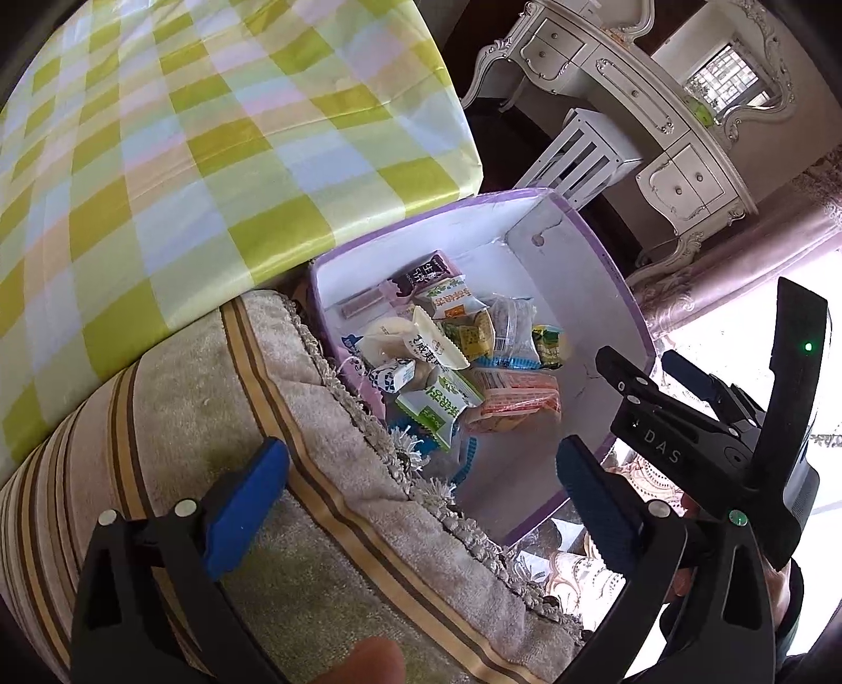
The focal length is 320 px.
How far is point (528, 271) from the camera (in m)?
0.421
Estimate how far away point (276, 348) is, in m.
0.147
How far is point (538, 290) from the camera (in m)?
0.421
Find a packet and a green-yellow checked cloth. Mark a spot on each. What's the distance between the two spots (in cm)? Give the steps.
Packet: at (515, 395), depth ≈ 28.7 cm
Green-yellow checked cloth: at (185, 150), depth ≈ 15.8 cm
Difference in the image plane ≈ 32.4 cm
Depth difference = 28.7 − 15.8 = 12.9 cm
Total distance = √(difference in the image plane² + depth difference²) = √(32.4² + 12.9²) = 34.9 cm
